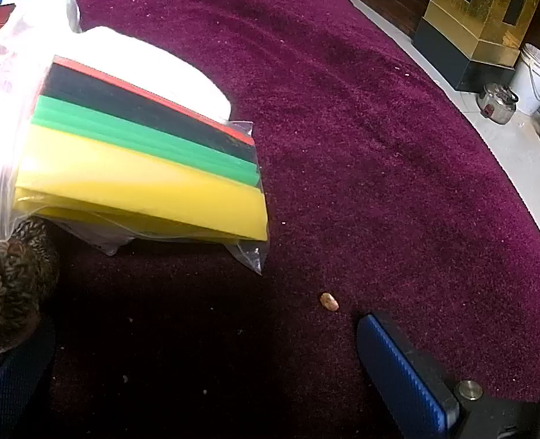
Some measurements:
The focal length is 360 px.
In the actual world, pixel (x=461, y=59) is how far from the white plastic bag located at (x=103, y=60)?
(A) 2.023 meters
(B) 0.704 meters
(C) 1.193 meters
Answer: A
Tell me the distance between pixel (x=91, y=22) and pixel (x=324, y=333).
(A) 0.169 meters
(B) 0.263 meters
Answer: B
I need to know: is pixel (x=371, y=81) nearer the camera than the white plastic bag located at (x=103, y=60) is?
(A) Yes
(B) No
Answer: B
Is it pixel (x=425, y=36) or pixel (x=324, y=333) that's closer to the camera?
(A) pixel (x=324, y=333)
(B) pixel (x=425, y=36)
Answer: A
Estimate the camera's range to pixel (x=461, y=59).
(A) 1.595 meters
(B) 3.695 meters
(C) 2.428 meters
Answer: A
For my depth test, please say which of pixel (x=48, y=325) and pixel (x=91, y=22) is the farther object.
(A) pixel (x=91, y=22)
(B) pixel (x=48, y=325)
Answer: A
I want to know how far pixel (x=432, y=365) is from the camera.
(A) 0.082 meters
(B) 0.169 meters
Answer: A
What is the distance between pixel (x=48, y=325) and pixel (x=425, y=36), measured point to point?
(A) 2.253 meters
(B) 3.494 meters
(C) 1.452 meters
(D) 0.936 meters
Answer: A
